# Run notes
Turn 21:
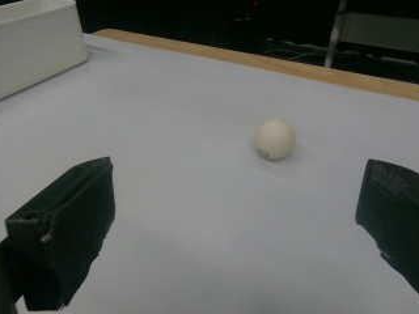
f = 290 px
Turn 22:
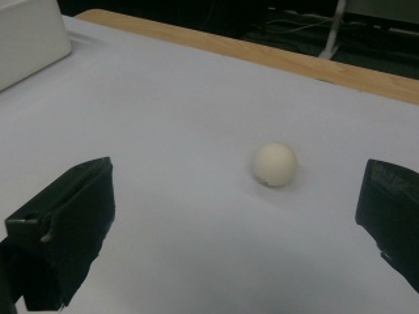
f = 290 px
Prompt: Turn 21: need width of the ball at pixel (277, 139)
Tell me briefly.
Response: 0.039 m wide.

